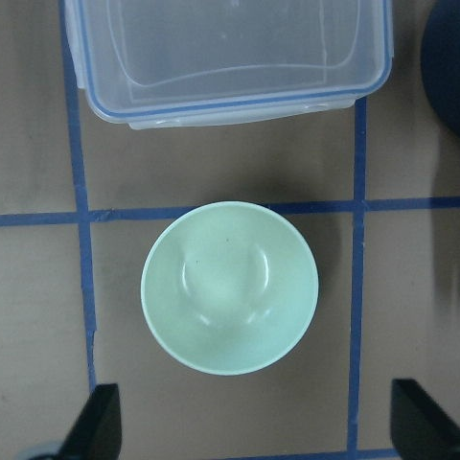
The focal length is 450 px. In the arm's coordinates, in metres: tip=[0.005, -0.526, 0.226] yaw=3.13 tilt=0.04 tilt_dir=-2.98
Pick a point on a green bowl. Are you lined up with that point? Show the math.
Green bowl: pixel (229, 286)
Where the gripper would land: (223, 269)
Error right in the picture: about 0.006 m
Error up in the picture: about -0.016 m
Picture right, in the arm's axes = (cos(yaw), sin(yaw)) = (cos(3.13), sin(3.13)) = (-1.000, 0.012)
Picture up, in the arm's axes = (-sin(yaw), cos(yaw)) = (-0.012, -1.000)
Move = error right * picture right + error up * picture up = 0.006 * (-1.000, 0.012) + (-0.016) * (-0.012, -1.000) = (-0.006, 0.016) m
Goal = tip + move = (0.005, -0.526) + (-0.006, 0.016) = (-0.001, -0.510) m
Length of the move = sqrt((-0.006)^2 + 0.016^2) = 0.017 m
Lined up (within 0.02 m)? 0.017 < 0.02, so yes
